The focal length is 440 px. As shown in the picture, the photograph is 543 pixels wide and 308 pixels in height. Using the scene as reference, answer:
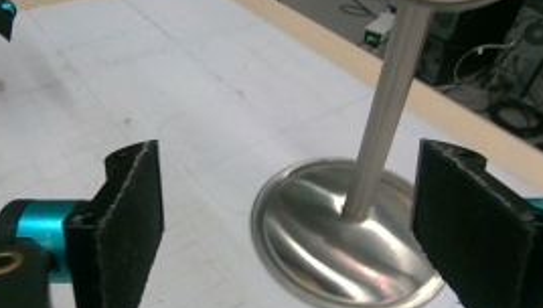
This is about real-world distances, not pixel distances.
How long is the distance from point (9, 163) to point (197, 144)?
0.158m

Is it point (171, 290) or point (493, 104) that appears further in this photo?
point (493, 104)

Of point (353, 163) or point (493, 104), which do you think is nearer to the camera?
point (353, 163)

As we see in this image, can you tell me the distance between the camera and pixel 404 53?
0.234 meters

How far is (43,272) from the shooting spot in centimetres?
5.8

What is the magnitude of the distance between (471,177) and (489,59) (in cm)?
179.1

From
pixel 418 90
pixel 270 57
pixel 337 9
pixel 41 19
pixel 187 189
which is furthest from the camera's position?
pixel 337 9

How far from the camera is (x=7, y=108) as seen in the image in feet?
1.343

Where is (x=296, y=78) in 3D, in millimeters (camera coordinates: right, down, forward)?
(27, -83, 486)

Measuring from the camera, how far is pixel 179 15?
591mm

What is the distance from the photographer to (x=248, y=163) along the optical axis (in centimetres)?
37.5

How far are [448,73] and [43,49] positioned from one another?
1.524 meters

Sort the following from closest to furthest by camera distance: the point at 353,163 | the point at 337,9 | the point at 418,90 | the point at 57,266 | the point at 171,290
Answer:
the point at 57,266, the point at 171,290, the point at 353,163, the point at 418,90, the point at 337,9

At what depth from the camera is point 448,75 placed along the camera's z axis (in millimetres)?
1703

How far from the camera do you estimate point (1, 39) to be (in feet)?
1.669

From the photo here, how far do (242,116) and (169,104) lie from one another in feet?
0.246

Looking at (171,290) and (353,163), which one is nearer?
(171,290)

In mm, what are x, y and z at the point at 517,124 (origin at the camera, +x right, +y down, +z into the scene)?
(841, -101, 1563)

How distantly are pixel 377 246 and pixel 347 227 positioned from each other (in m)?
0.024

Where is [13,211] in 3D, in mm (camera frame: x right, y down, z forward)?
(-44, 10, 72)

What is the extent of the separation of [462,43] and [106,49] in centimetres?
144.4

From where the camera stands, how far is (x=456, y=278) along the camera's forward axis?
8.9 cm

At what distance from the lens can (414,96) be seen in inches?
18.57
